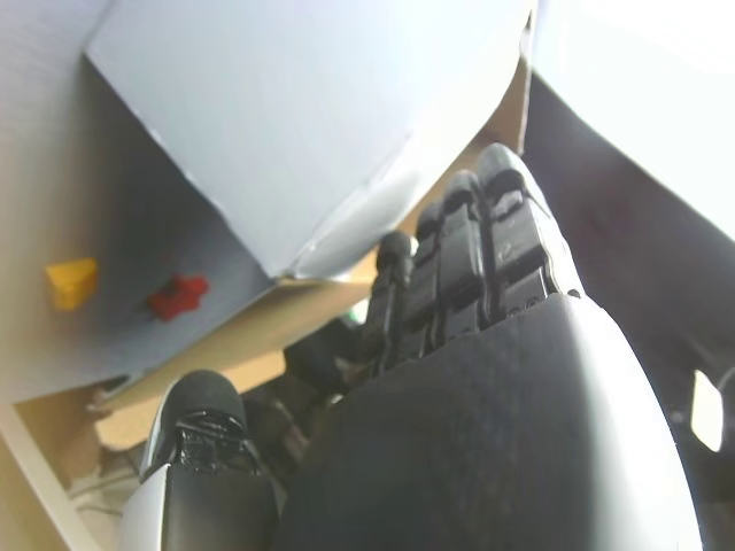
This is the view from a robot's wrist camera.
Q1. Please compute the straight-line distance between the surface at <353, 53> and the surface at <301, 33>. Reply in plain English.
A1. The direct distance between the surface at <353, 53> and the surface at <301, 33> works out to 2.6 cm.

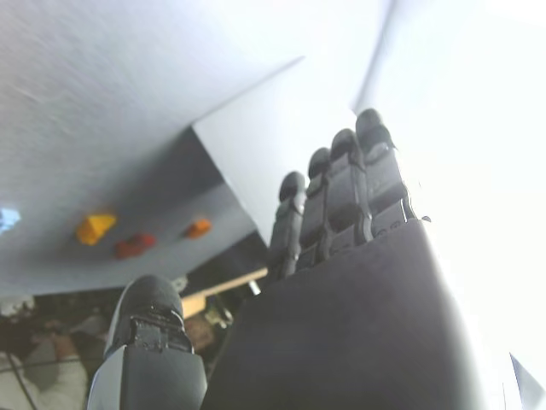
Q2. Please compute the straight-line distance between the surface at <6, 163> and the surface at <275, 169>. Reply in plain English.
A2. The direct distance between the surface at <6, 163> and the surface at <275, 169> works out to 20.9 cm.

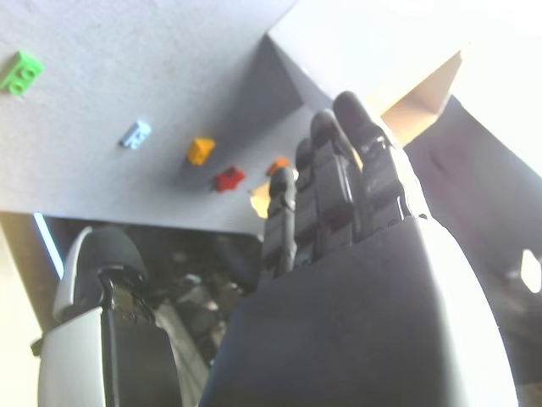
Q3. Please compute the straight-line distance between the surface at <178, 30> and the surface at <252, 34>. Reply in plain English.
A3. The direct distance between the surface at <178, 30> and the surface at <252, 34> works out to 8.8 cm.

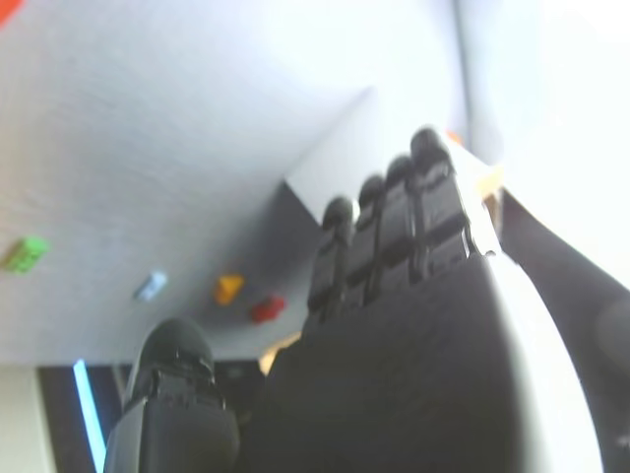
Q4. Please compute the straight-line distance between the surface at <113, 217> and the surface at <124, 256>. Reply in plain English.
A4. The direct distance between the surface at <113, 217> and the surface at <124, 256> works out to 5.3 cm.

